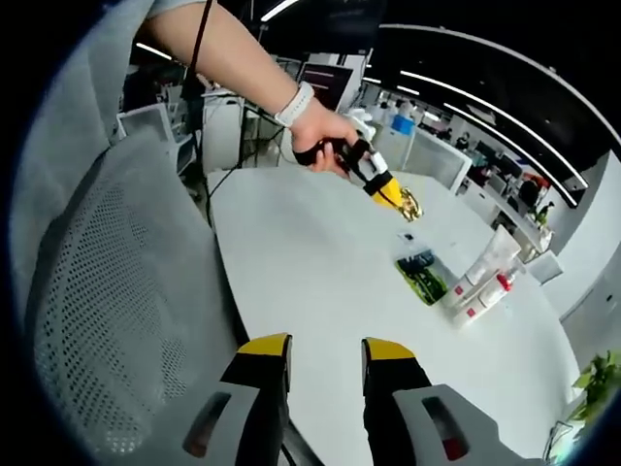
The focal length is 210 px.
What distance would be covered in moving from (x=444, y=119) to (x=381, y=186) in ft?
18.89

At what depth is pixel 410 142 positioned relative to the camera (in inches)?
44.27

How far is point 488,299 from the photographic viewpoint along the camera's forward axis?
24.8cm

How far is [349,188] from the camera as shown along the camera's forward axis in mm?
579

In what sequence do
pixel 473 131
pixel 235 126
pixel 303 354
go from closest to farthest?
1. pixel 303 354
2. pixel 235 126
3. pixel 473 131

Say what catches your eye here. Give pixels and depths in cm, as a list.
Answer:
- dark tray (419,275): 37.7 cm
- white tabletop (320,272): 32.8 cm

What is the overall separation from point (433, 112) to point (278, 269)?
592.3 centimetres

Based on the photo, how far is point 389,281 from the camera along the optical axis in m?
0.35

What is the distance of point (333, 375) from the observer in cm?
21.1

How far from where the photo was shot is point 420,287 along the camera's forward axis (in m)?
0.35

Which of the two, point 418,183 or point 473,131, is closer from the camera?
point 418,183

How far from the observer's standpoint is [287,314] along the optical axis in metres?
0.26

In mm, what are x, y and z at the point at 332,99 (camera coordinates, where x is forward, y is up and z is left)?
(647, 549, -33)

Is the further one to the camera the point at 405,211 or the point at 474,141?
the point at 474,141

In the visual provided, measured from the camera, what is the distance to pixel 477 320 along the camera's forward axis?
33.0cm

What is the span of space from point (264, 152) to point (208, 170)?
31.08 inches

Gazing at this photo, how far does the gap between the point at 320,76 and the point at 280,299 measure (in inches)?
34.05

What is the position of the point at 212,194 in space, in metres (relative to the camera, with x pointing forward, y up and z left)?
(0.400, 0.107, 0.248)
